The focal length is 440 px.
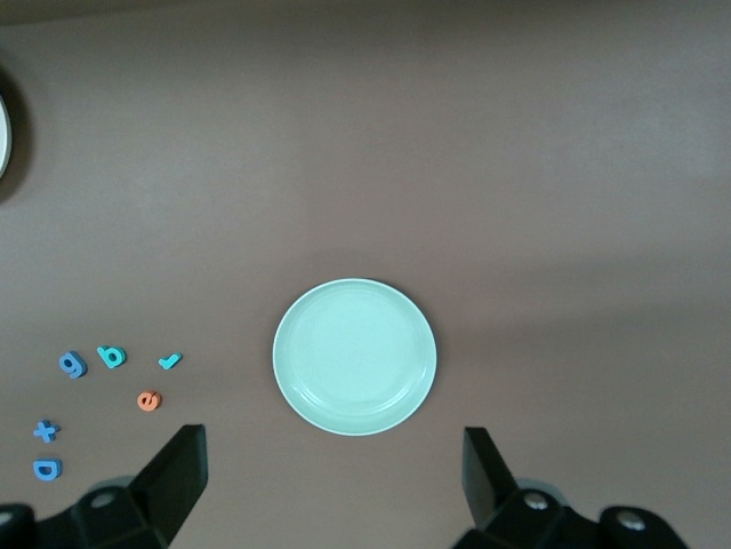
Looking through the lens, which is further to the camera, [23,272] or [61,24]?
[23,272]

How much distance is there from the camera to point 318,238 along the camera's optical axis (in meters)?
0.54

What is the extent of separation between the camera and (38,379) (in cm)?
57.9

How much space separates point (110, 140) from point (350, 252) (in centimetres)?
31.8

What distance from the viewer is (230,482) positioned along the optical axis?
59.5 centimetres

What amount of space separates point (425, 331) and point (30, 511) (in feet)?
1.46

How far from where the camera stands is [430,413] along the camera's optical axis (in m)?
0.57

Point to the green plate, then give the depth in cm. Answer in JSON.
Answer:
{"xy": [354, 357], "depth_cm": 55.7}

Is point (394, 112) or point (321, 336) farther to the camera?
point (321, 336)

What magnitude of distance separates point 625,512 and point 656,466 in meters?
0.60

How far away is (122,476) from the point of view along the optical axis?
598 mm

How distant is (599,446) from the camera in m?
0.57

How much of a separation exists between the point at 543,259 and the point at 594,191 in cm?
9.7

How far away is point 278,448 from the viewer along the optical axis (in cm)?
58.4

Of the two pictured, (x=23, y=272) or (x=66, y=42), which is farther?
(x=23, y=272)

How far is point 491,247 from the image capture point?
0.53 metres

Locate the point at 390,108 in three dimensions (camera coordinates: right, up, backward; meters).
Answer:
(0.025, 0.194, -0.510)

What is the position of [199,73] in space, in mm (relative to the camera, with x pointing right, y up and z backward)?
(-197, 236, -511)
